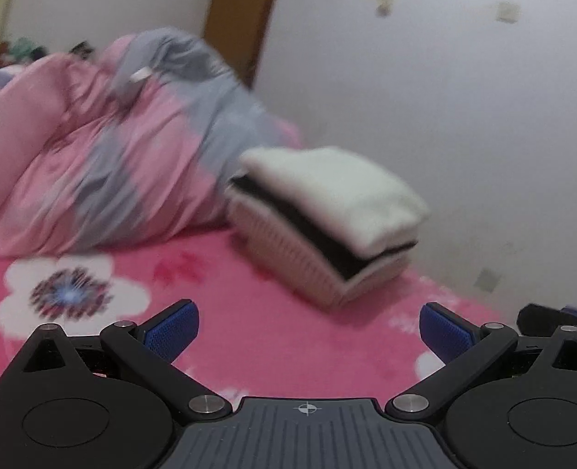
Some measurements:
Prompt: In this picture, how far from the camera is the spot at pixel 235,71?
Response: About 2.141 metres from the camera.

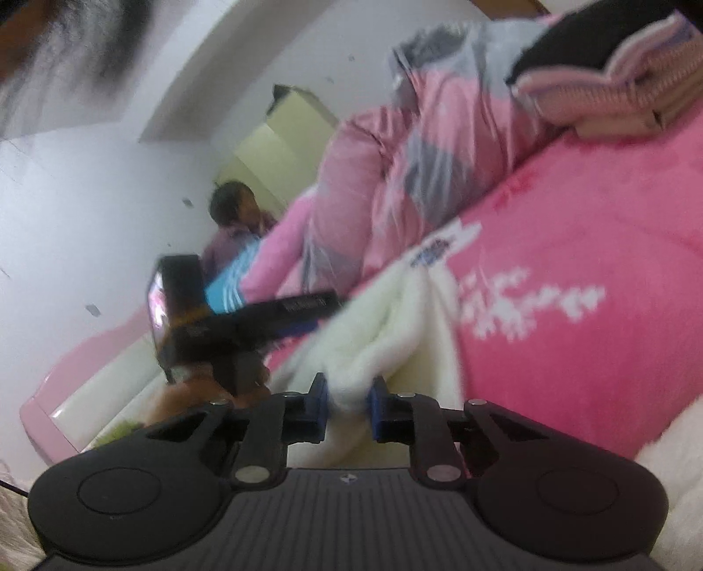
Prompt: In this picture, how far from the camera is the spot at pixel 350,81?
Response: About 2.302 metres from the camera.

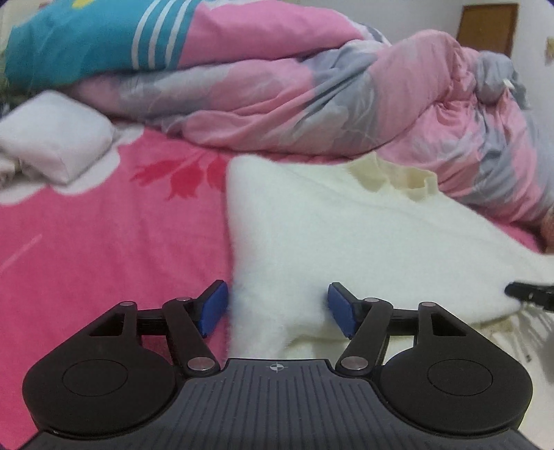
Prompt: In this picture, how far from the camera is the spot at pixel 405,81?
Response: About 0.334 metres from the camera.

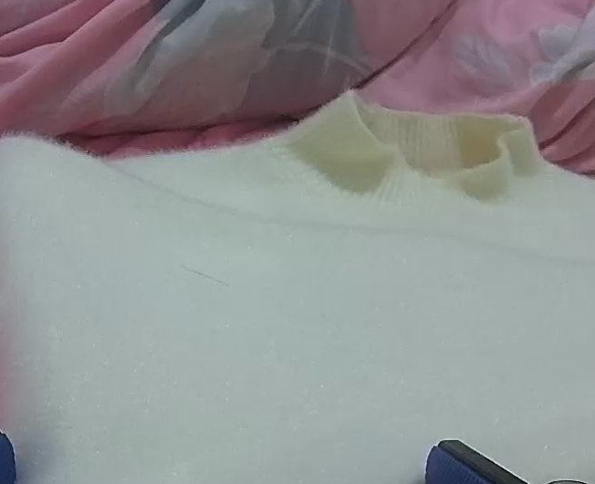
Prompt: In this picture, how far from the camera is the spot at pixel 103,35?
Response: About 0.319 metres from the camera.

